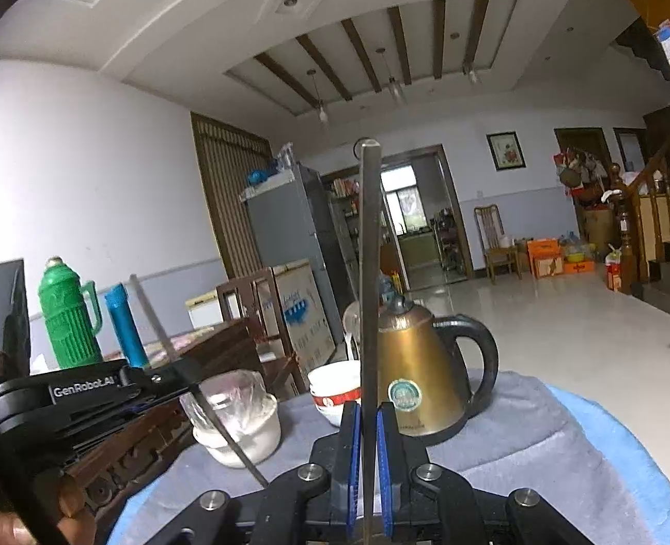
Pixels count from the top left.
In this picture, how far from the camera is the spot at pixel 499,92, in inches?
Close to 148.9 in.
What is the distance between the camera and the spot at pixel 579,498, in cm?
Approximately 21.1 cm.
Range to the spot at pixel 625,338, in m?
Looks like 1.396 m.
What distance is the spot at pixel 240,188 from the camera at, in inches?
125.3 in, roughly.
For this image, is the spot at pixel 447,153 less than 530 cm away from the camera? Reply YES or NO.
YES
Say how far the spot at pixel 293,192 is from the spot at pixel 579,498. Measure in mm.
About 3008 mm apart.
